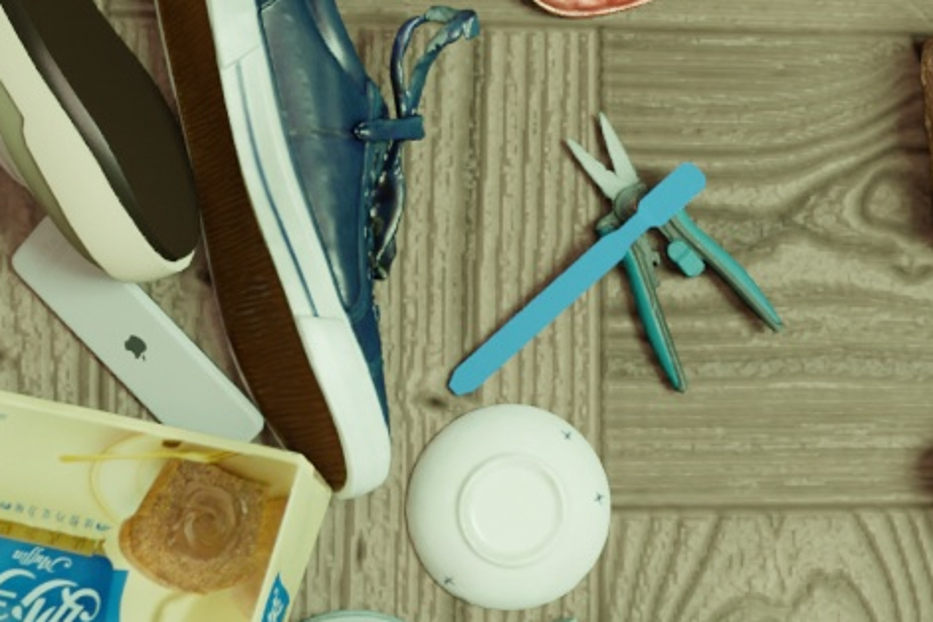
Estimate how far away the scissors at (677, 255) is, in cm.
93.3
